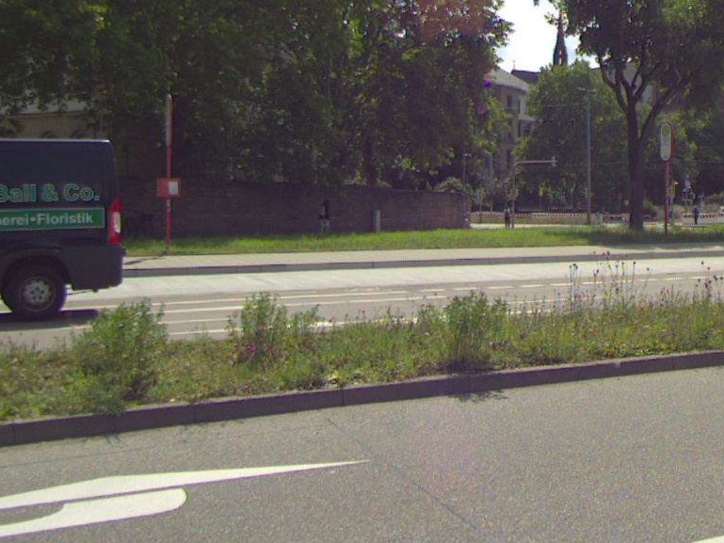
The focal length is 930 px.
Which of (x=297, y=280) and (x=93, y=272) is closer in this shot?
(x=93, y=272)

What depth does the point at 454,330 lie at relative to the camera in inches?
281

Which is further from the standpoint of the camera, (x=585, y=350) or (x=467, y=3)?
(x=467, y=3)

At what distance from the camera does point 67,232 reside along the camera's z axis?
12097 millimetres

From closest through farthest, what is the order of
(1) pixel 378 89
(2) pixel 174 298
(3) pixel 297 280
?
(2) pixel 174 298 < (3) pixel 297 280 < (1) pixel 378 89

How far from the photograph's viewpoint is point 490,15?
44.8m

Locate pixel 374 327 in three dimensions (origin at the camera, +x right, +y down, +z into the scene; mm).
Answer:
(120, 448, 7927)

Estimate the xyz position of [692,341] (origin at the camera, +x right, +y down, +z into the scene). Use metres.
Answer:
(2.92, 0.60, 7.97)

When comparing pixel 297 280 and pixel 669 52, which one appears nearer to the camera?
pixel 297 280

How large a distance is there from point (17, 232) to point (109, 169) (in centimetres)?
129

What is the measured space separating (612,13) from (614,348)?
26705 millimetres

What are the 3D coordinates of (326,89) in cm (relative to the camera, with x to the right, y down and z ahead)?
(-164, -843, 4488)

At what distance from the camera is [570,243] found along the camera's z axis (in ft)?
79.8

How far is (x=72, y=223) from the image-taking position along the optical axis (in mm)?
12183

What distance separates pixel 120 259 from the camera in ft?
40.6

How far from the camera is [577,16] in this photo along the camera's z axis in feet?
110

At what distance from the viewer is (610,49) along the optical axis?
1328 inches

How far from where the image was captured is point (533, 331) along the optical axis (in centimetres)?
788

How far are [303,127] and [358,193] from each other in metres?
9.97

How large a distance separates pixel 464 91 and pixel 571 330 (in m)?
44.5

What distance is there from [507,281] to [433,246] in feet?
23.2

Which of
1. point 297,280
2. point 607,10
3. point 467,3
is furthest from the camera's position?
point 467,3

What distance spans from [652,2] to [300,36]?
42.5 feet
